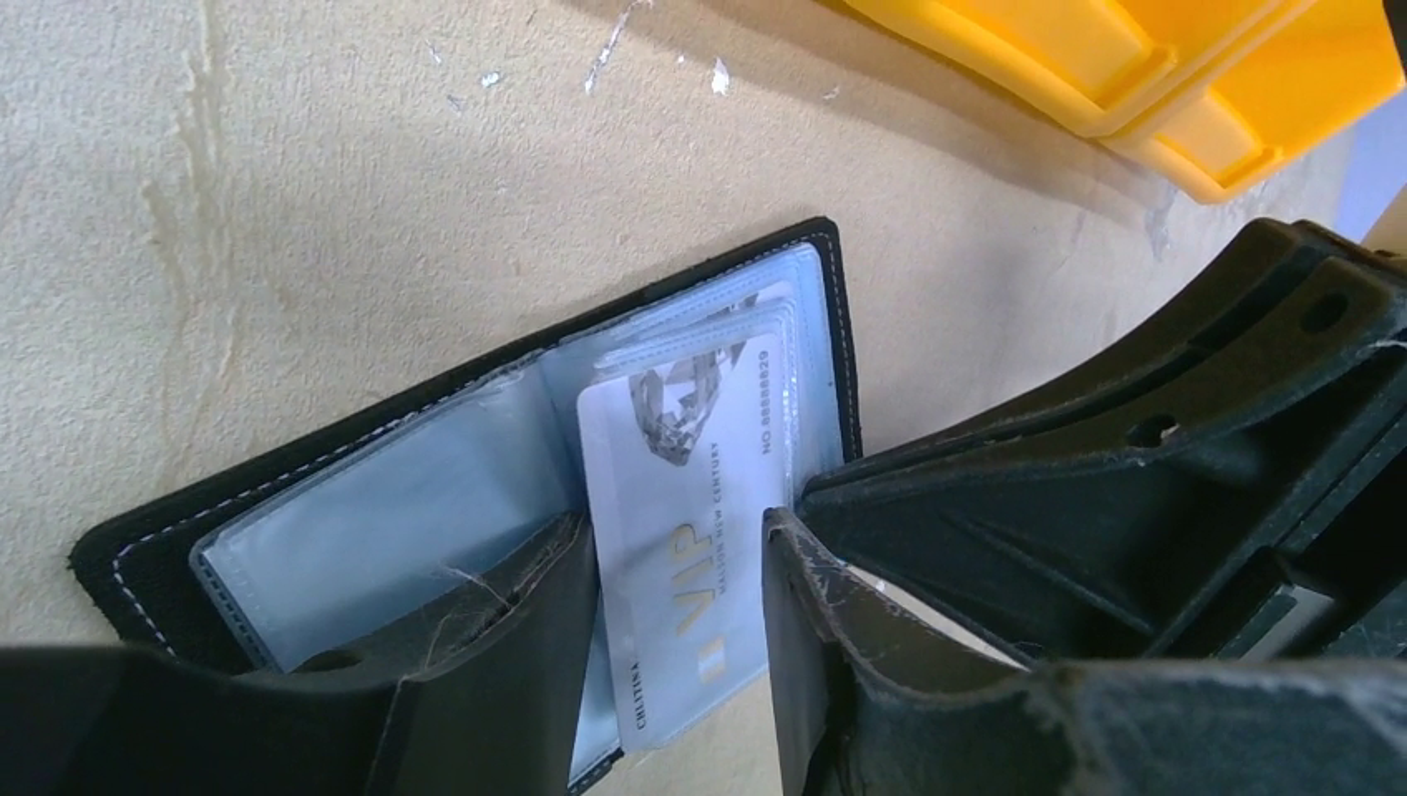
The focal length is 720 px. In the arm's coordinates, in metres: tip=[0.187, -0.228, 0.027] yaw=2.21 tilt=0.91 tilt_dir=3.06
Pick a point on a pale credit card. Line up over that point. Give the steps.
Pale credit card: pixel (681, 422)
Going straight down, the gripper lands at: (666, 520)
Gap right in the picture ≈ 0.003 m
Gap up in the picture ≈ 0.020 m
Picture right, in the arm's axes = (cos(yaw), sin(yaw)) = (cos(2.21), sin(2.21)) = (-0.597, 0.803)
Picture up, in the arm's axes = (-sin(yaw), cos(yaw)) = (-0.803, -0.597)
Move = gap right * picture right + gap up * picture up = 0.003 * (-0.597, 0.803) + 0.020 * (-0.803, -0.597) = (-0.018, -0.010) m
Goal = tip + move = (0.187, -0.228) + (-0.018, -0.010) = (0.169, -0.238) m
Length of the move = sqrt((-0.018)^2 + (-0.010)^2) = 0.021 m
Lined up before moving (within 0.02 m)? 0.021 >= 0.02, so no
